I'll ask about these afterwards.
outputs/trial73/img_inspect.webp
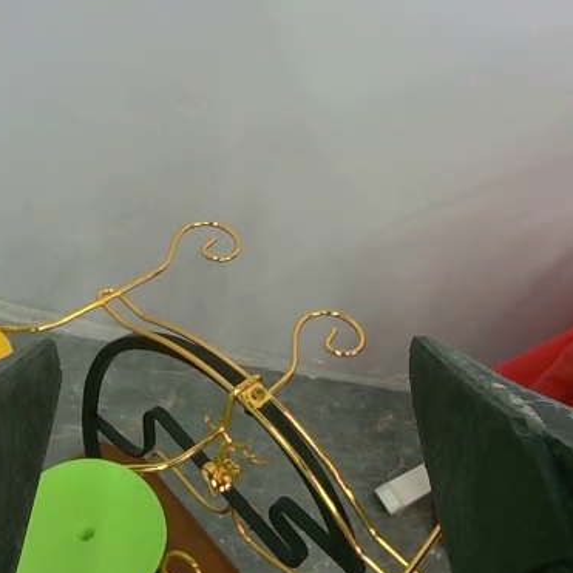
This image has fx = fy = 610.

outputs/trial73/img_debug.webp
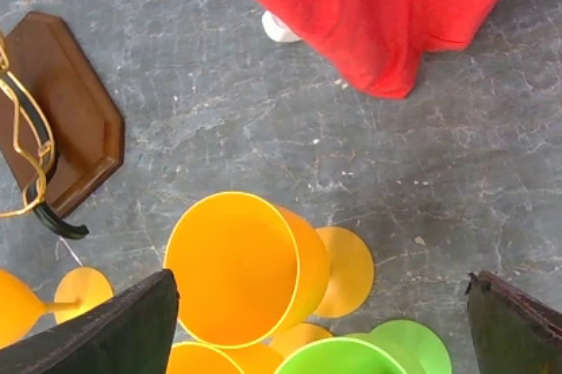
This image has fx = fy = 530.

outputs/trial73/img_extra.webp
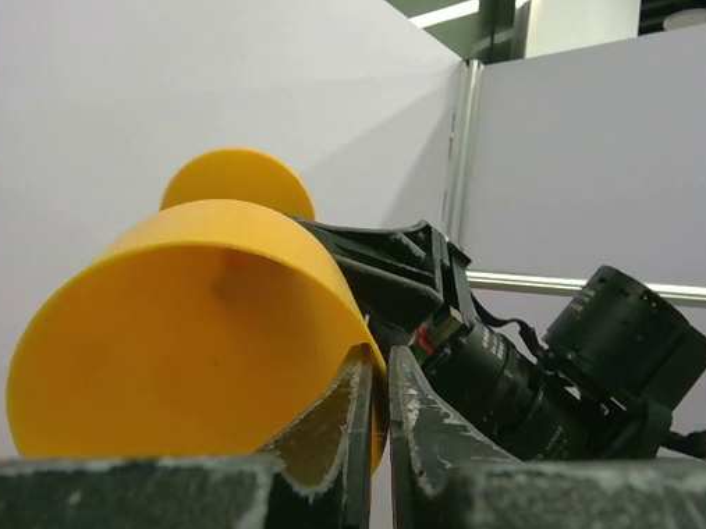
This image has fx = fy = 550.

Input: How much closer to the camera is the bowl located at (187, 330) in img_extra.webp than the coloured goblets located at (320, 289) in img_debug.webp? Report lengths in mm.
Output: 151 millimetres
